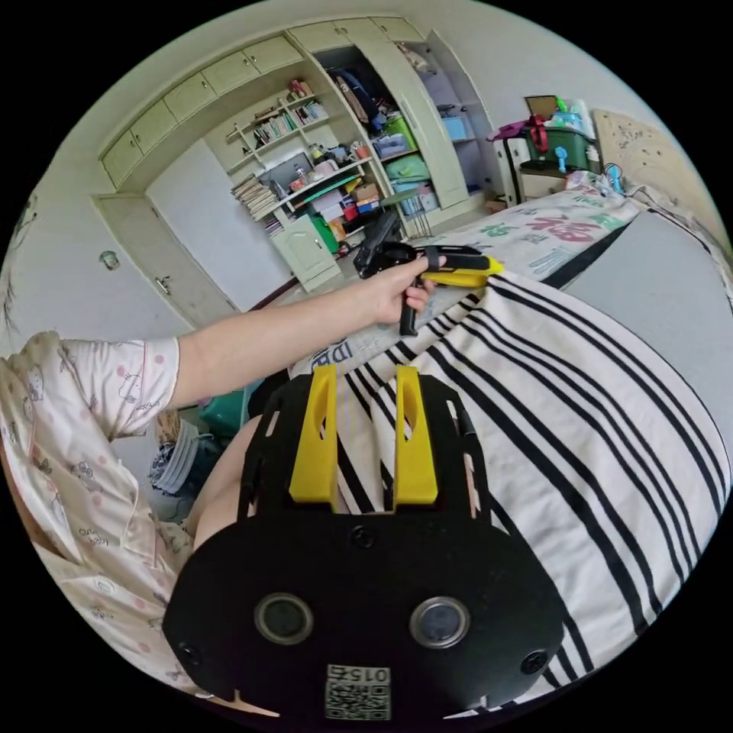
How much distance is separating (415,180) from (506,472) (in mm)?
2532

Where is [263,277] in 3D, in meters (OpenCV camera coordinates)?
(-1.246, -1.184, 2.385)

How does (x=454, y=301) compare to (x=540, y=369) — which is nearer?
(x=540, y=369)

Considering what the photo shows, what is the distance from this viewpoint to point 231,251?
206.5 centimetres

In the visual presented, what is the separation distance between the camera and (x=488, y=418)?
18.1cm

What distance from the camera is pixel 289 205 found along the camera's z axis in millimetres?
1568

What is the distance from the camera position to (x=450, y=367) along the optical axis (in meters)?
0.238

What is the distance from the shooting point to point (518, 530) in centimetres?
10.8

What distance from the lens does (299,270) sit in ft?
6.434

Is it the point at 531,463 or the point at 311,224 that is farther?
the point at 311,224

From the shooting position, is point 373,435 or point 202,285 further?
point 202,285

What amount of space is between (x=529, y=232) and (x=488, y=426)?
1.788 feet

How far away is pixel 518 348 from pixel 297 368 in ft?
1.135

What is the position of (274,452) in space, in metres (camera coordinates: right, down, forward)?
(-0.032, 0.029, 0.072)

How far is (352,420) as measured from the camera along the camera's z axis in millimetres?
261

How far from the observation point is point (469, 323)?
26.4 cm

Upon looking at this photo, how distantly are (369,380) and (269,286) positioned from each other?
107.23 inches

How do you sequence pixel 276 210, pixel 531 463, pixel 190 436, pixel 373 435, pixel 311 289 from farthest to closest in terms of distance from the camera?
1. pixel 311 289
2. pixel 276 210
3. pixel 190 436
4. pixel 373 435
5. pixel 531 463

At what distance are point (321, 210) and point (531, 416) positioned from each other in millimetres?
2466

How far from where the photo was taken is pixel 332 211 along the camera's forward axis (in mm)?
1881

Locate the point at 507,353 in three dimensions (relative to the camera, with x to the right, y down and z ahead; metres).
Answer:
(0.164, -0.022, 0.213)

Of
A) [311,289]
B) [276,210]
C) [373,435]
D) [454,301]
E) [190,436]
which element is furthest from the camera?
[311,289]

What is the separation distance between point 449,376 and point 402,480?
190 mm
